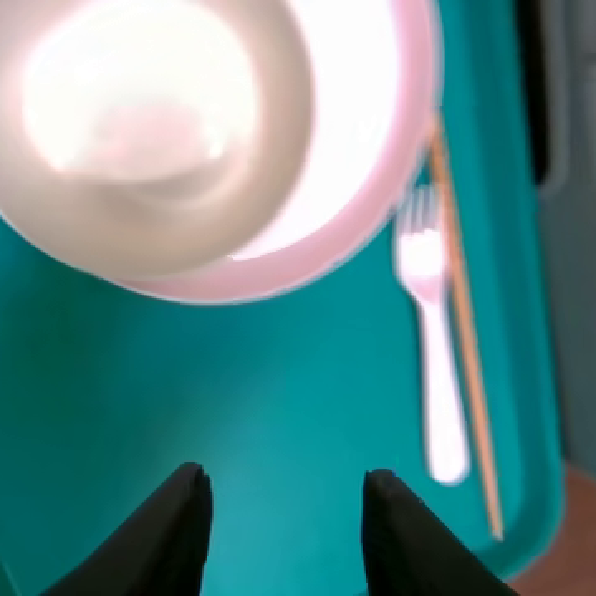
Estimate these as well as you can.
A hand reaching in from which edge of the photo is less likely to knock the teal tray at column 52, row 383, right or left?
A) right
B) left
A
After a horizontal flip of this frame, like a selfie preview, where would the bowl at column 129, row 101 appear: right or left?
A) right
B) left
A
